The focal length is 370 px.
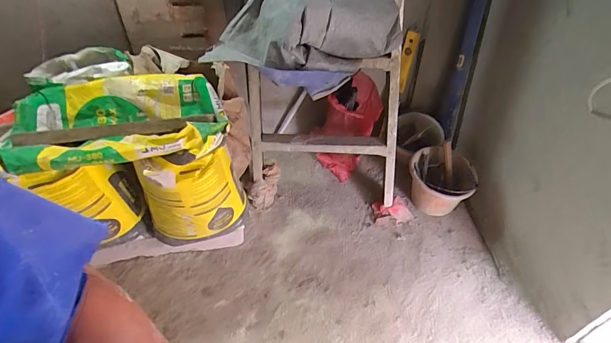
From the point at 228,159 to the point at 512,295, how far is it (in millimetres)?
1128

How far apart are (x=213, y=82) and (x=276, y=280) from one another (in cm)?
75.7

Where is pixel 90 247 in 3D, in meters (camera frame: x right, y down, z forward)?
(-0.195, 0.069, 0.340)

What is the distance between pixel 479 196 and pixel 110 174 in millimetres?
1471

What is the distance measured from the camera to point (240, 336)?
126.2 centimetres

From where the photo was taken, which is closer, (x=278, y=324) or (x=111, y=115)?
(x=111, y=115)

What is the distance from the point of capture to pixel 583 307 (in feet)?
3.634

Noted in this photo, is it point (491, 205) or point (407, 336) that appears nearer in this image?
point (407, 336)

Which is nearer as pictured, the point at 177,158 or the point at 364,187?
the point at 177,158

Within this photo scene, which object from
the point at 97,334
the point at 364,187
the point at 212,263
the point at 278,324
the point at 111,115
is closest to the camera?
the point at 97,334

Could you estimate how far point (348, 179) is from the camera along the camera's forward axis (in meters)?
1.755

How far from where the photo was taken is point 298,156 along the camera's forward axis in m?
1.768

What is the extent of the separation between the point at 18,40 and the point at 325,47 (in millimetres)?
1095

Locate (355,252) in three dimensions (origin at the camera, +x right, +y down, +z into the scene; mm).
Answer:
(200, 322, 1450)

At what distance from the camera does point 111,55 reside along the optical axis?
1.286 m

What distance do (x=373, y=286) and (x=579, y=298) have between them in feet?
2.157

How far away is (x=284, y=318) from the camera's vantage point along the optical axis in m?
1.299

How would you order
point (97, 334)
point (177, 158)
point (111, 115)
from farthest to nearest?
point (111, 115)
point (177, 158)
point (97, 334)

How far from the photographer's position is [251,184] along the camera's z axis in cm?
156.2

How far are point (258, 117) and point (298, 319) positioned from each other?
29.28 inches

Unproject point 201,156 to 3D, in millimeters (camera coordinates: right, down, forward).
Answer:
(-297, -44, 1061)

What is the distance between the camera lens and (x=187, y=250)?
4.716ft

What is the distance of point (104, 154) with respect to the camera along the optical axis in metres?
0.986
